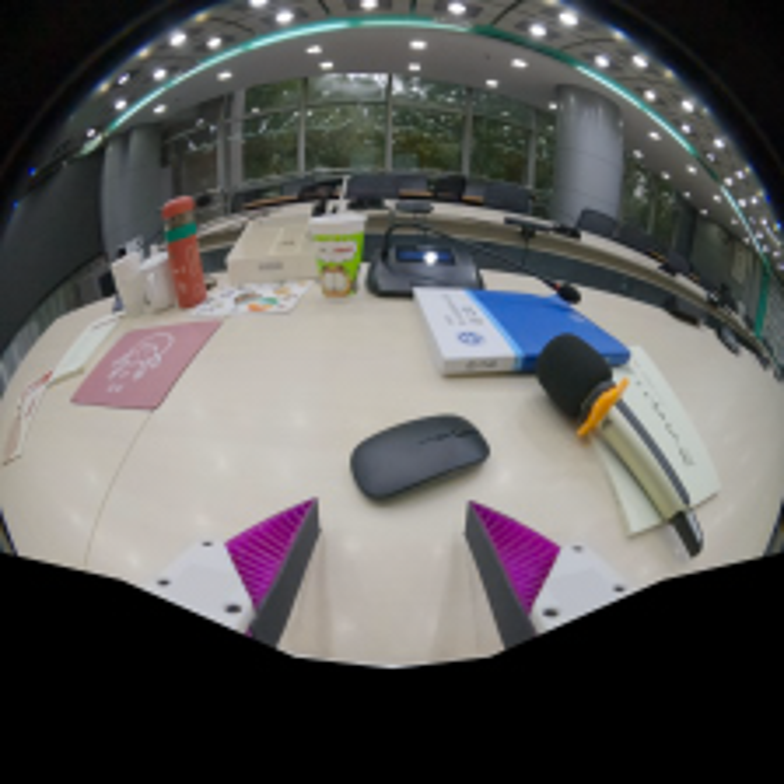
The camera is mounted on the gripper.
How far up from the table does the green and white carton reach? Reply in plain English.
The green and white carton stands 0.133 metres high.
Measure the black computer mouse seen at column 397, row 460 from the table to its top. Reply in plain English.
The black computer mouse seen at column 397, row 460 stands 0.023 metres high.
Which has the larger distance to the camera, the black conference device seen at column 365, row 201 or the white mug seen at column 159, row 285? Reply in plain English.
Of the black conference device seen at column 365, row 201 and the white mug seen at column 159, row 285, the one with the larger depth is the black conference device.
